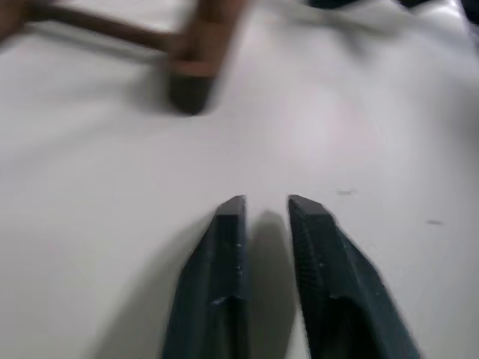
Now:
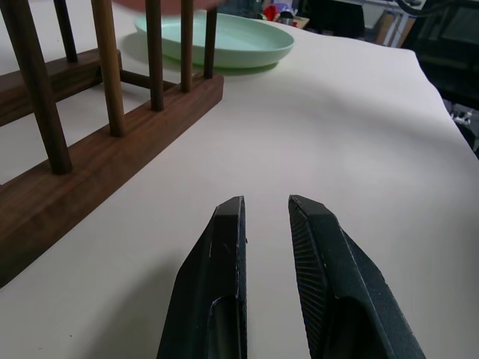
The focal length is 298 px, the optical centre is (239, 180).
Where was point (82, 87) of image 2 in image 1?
out of view
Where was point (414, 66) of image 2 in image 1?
out of view
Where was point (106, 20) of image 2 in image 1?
out of view
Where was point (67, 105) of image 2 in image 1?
out of view
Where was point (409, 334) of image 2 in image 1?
on the gripper
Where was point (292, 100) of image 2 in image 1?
out of view
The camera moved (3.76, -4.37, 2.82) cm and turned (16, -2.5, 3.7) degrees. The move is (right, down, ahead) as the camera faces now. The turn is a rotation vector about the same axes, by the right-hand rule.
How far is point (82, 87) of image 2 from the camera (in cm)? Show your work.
Match in image 1: out of view, so can't triangulate
Depth by eye ≈ 23.0 cm
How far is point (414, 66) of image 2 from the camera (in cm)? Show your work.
Match in image 1: out of view, so can't triangulate
Depth by eye ≈ 44.9 cm
